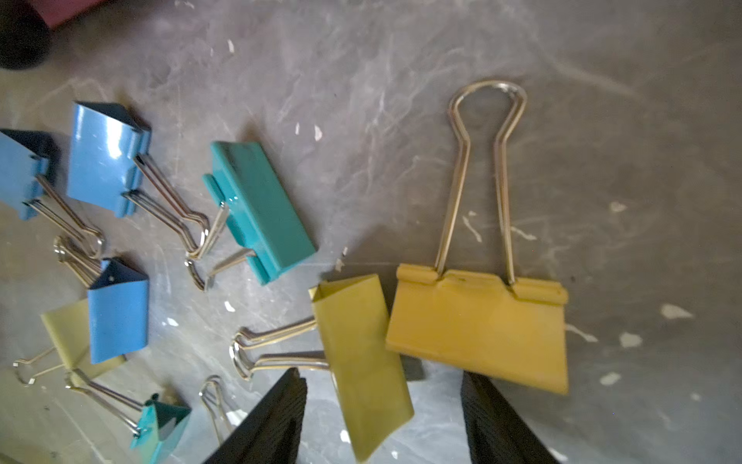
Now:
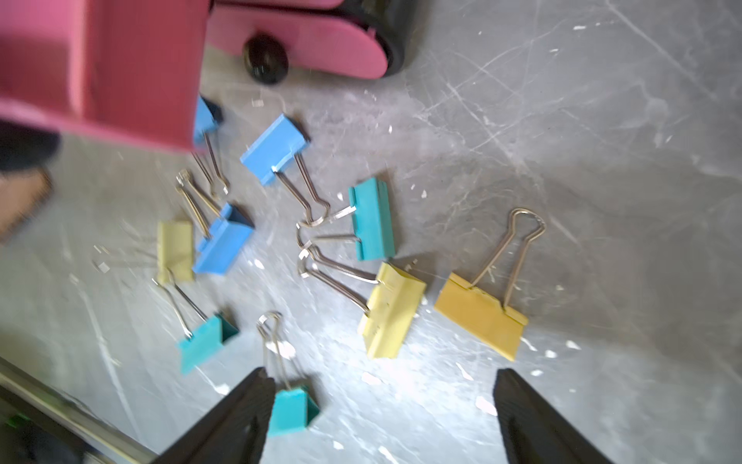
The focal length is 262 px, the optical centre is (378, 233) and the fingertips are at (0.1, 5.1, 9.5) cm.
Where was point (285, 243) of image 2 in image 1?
[184, 285]
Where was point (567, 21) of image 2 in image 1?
out of view
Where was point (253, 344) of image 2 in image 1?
[208, 420]
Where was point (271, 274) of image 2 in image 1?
[188, 330]
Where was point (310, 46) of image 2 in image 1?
out of view
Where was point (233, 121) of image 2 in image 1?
[67, 146]
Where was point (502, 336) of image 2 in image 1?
[529, 344]
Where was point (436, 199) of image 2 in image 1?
[338, 132]
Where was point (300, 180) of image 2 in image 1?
[162, 191]
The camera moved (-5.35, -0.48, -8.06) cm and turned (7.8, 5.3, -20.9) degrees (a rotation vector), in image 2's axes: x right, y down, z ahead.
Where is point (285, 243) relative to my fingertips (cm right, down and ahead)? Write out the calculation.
Match in image 1: (184, 285)
Lens distortion: small
Corrected for the turn = (184, 285) rotated by (-7.8, -5.3, 20.9) degrees = (126, 242)
Parallax in x = 126 - 285 = -159 px
Pixels from centre = 126 - 378 = -252 px
Depth = (focal length × move right - pixels from centre × move ahead) / parallax = (262 × (-5.35) - (-252) × (-8.06)) / (-159) = (-1401.7 - 2031.12) / (-159) = -3432.82 / (-159) = 21.6 cm
Right of the camera = (x - centre x) × depth / focal length = (285 - 378) × 21.6 / 262 = -7.7 cm
Down from the camera = (y - centre y) × depth / focal length = (243 - 233) × 21.6 / 262 = 0.8 cm
Offset = (right, down, depth) - fingertips = (-7.7, 0.8, 21.6) - (0.1, 5.1, 9.5) = (-7.8, -4.3, 12.1) cm
Would closing now pinch that exact spot? no
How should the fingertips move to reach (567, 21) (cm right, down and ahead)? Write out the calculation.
Match in image 1: out of view, so can't triangulate
Estimated depth ≈ 16.3 cm
Right of the camera ≈ 11.8 cm
Down from the camera ≈ -12.3 cm
Offset = (right, down, depth) - fingertips = (11.8, -12.3, 16.3) - (0.1, 5.1, 9.5) = (11.7, -17.4, 6.8) cm
Would closing now pinch that exact spot? no
